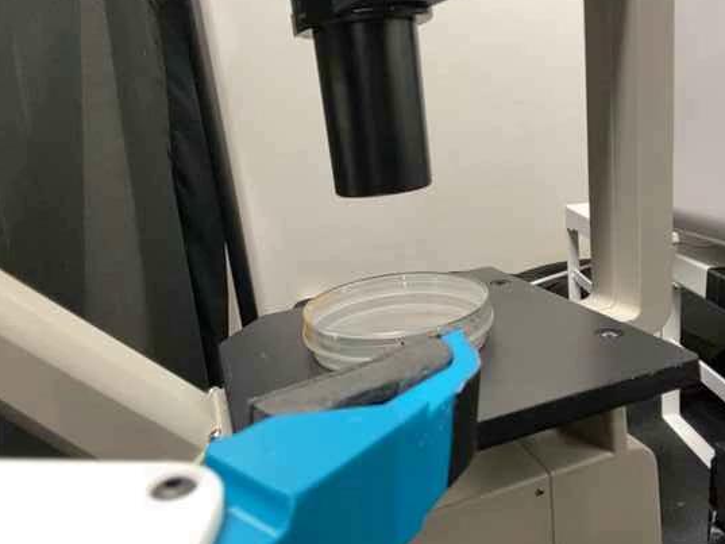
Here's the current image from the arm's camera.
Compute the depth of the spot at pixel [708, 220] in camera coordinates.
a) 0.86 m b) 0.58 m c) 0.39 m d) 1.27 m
c
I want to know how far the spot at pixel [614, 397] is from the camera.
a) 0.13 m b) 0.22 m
b
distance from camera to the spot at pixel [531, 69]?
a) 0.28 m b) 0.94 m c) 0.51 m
b
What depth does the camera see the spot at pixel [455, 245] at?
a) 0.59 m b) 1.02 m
b
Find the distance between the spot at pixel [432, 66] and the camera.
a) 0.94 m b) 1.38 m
a
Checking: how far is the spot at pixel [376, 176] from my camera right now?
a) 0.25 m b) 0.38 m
a
